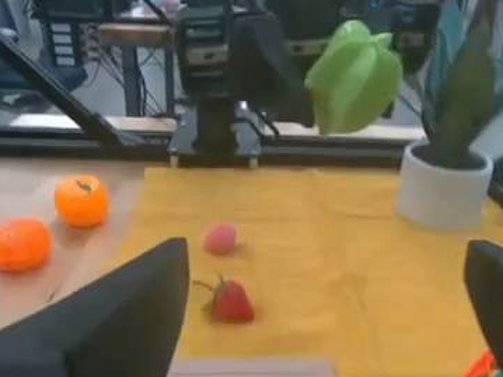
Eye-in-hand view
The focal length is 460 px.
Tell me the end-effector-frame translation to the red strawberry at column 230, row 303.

left by 0.047 metres / down by 0.148 metres / forward by 0.209 metres

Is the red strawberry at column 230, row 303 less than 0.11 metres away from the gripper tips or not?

no

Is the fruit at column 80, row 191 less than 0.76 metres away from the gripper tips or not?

yes

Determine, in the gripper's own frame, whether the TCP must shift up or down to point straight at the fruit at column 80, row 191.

down

